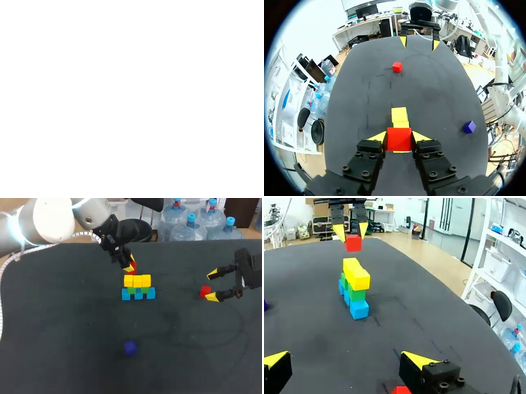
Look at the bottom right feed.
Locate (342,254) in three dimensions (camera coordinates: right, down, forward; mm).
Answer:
(-204, -168, 565)

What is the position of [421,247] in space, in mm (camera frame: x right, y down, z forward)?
(742, -1239, 3740)

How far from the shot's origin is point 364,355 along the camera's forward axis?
23.4 cm

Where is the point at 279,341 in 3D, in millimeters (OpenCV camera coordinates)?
(-202, 84, 204)

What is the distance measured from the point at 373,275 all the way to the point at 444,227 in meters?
4.06

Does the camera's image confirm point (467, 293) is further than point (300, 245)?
Yes

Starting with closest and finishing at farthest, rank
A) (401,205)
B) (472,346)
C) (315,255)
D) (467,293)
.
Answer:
(472,346), (315,255), (467,293), (401,205)

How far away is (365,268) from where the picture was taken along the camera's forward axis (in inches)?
19.57

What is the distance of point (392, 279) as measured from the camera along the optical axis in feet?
1.52

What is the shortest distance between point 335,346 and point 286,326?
0.375 feet

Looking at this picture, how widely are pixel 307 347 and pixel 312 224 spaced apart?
13.090ft

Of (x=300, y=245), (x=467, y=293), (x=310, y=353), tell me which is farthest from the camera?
(x=467, y=293)

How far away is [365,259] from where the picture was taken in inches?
21.91

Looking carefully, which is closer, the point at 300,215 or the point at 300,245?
the point at 300,245

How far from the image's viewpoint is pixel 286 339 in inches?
8.36

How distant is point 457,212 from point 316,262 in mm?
3948

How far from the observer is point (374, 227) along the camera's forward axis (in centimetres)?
423.0

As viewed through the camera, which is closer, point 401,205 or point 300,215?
point 300,215

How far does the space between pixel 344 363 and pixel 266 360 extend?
0.17 metres

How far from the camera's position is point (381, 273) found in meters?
0.48

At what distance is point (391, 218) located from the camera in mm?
4596

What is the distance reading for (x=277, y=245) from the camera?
2124 mm

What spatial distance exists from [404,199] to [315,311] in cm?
533.3
